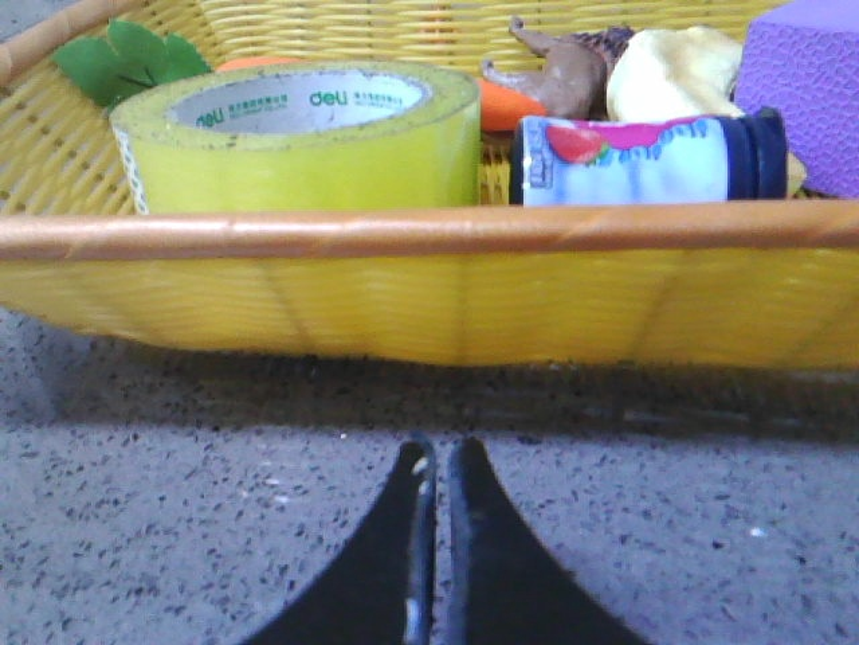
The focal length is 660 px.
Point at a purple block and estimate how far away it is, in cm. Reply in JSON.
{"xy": [814, 69], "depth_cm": 24.3}
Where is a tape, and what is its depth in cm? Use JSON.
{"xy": [302, 141], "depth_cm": 16.8}
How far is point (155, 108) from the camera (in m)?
0.202
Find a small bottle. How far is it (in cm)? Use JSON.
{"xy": [644, 160], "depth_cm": 20.1}
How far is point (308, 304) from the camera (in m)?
0.157
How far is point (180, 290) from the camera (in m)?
0.156
